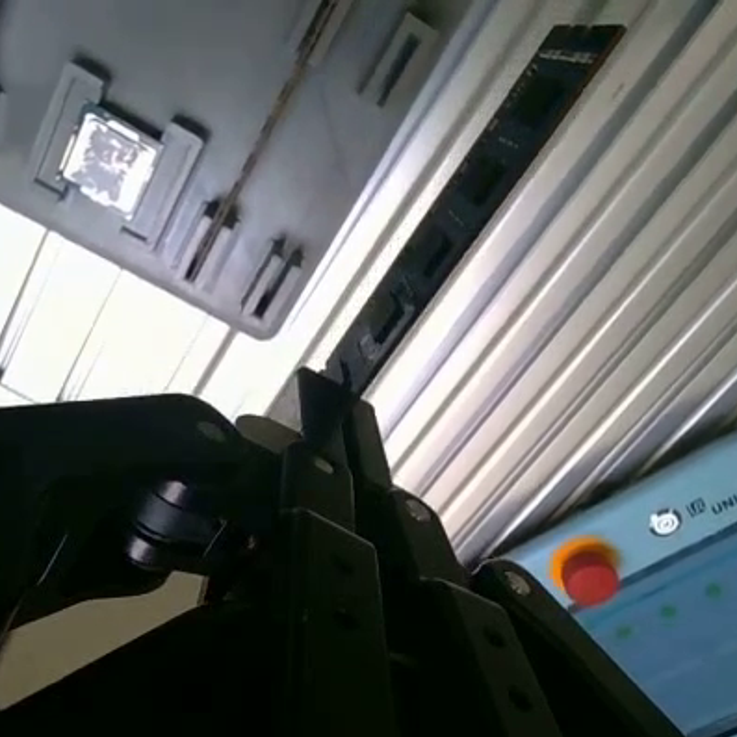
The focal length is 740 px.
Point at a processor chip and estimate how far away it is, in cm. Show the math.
Position in the image: (108, 162)
Endpoints: (70, 143), (149, 180)
Size in pixels = √((149 - 70)² + (180 - 143)²) = 87 px
True size ≈ 3.7 cm
Distance from the camera = focal length × true size / size in pixels = 740 × 3.7 / 87 = 31.5 cm
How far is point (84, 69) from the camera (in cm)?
30.4
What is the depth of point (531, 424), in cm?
39.8
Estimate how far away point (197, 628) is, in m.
0.08
